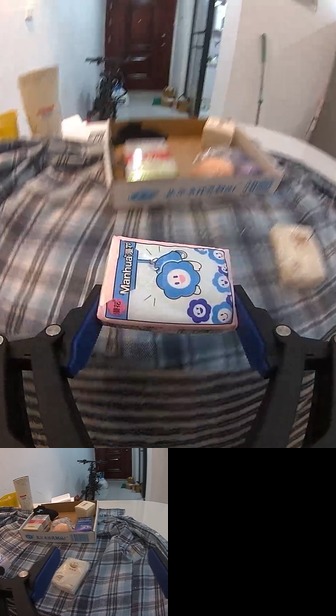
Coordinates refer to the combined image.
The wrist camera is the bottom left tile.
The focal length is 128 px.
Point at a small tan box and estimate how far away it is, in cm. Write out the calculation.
Location: (85, 507)
Endpoints: (74, 509), (95, 509)
Size in the image = 95 - 74 = 21 px
Physical size ≈ 7.2 cm
Distance from the camera = focal length × physical size / size in the image = 128 × 7.2 / 21 = 43.9 cm
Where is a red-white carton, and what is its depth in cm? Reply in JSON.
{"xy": [37, 522], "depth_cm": 35.1}
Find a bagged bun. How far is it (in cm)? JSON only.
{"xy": [60, 526], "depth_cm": 34.0}
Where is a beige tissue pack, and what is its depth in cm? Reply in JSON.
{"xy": [70, 575], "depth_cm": 21.7}
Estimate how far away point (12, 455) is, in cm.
82.0
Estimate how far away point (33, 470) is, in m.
1.16
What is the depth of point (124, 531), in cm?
33.5
